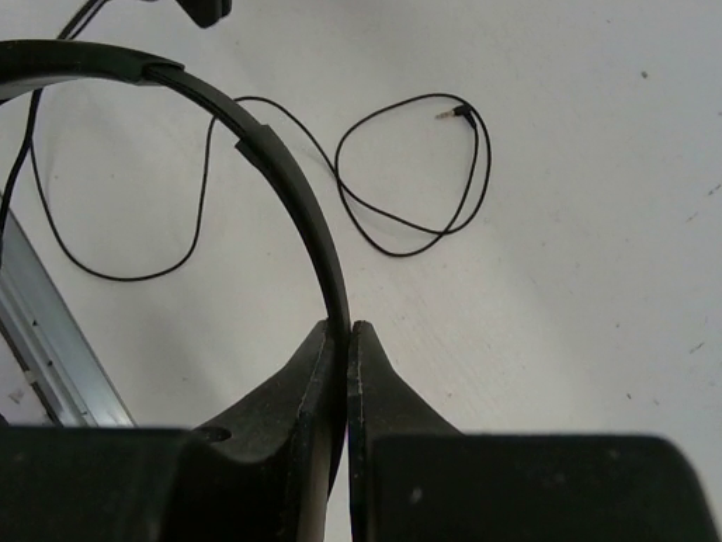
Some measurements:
The difference in camera distance, the surface at (631, 45) minus the surface at (27, 83), is 13.6 inches.
Between the surface at (492, 162) and the surface at (217, 428), the one lying at greater depth is the surface at (492, 162).
The surface at (670, 289) lies at roughly 16.6 inches from the camera.
Measured from the camera, the surface at (75, 250) is 15.1 inches away.
Looking through the camera, the surface at (570, 136) is about 17.3 inches away.
The surface at (570, 136) and the surface at (492, 162) sit about 2.8 inches from each other.
